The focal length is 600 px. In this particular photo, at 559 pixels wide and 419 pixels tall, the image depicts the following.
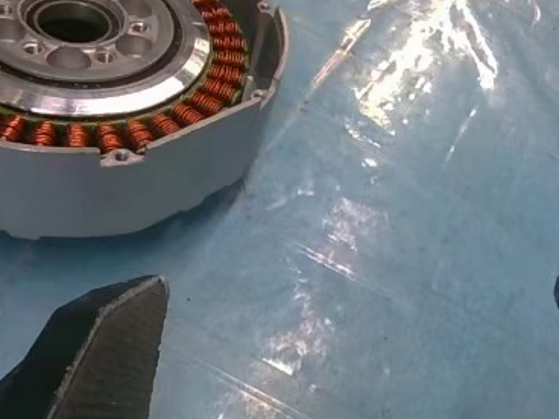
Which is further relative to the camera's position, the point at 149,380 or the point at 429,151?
the point at 429,151

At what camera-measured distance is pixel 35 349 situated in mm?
71

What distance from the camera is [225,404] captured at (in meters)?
0.12

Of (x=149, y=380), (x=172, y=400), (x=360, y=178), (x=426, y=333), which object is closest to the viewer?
(x=149, y=380)

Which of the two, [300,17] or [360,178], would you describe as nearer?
[360,178]

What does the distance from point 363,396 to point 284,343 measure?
0.79 inches

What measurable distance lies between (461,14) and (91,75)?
0.537ft

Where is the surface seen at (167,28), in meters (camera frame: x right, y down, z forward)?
(-0.025, -0.041, 0.142)

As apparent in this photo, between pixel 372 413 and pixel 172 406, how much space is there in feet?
0.13

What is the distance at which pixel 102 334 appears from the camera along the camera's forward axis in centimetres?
7.6

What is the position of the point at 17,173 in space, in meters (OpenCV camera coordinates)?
(-0.045, -0.006, 0.106)

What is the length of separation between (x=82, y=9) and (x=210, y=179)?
5.1cm

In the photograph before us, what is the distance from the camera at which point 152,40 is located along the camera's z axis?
0.14 m

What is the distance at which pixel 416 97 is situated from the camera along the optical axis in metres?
0.20

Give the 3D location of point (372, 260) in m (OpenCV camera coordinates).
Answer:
(0.023, 0.013, 0.147)

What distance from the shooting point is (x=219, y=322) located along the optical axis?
0.13 m

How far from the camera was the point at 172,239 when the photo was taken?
0.14 meters

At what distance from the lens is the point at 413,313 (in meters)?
0.14

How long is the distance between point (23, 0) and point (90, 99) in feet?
0.10

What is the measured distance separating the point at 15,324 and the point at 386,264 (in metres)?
0.08

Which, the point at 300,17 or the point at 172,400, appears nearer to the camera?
the point at 172,400

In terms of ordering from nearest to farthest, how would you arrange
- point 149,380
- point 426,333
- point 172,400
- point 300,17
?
point 149,380 → point 172,400 → point 426,333 → point 300,17

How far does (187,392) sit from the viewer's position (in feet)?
0.38
